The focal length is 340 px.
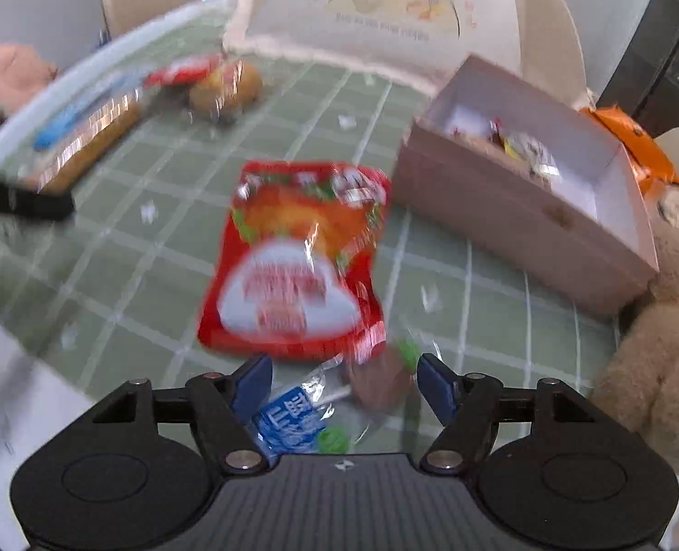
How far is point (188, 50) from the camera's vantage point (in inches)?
13.96

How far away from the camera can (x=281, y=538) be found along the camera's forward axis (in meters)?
0.036

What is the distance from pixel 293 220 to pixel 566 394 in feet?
0.516

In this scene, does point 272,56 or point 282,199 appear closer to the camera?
point 282,199

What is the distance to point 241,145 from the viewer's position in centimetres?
24.7

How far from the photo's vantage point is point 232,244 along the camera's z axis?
0.611ft

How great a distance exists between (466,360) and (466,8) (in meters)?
0.394

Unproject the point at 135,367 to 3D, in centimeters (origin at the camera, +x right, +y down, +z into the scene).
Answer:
(-10.6, 4.7, 14.9)

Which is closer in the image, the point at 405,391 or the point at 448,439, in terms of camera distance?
the point at 448,439

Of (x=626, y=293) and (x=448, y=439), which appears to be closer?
(x=448, y=439)

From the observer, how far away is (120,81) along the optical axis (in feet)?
0.907

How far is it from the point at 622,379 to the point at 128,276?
0.297 meters

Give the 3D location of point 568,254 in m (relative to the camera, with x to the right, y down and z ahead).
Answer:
(0.146, -0.014, 0.182)

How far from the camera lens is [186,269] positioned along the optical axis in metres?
0.184

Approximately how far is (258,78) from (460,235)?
0.228 m

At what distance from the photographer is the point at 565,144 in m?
0.284

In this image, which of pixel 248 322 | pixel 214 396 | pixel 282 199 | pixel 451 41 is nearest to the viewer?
pixel 214 396

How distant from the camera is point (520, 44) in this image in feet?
0.955

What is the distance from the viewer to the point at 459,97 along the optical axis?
1.014 feet

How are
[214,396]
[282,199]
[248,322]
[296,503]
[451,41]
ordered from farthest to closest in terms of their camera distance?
[451,41] > [282,199] > [248,322] > [214,396] > [296,503]

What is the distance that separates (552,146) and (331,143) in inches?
9.38

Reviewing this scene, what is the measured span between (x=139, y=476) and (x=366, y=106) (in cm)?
32.8

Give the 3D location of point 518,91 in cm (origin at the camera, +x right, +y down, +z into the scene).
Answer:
(18.0, -18.7, 27.2)
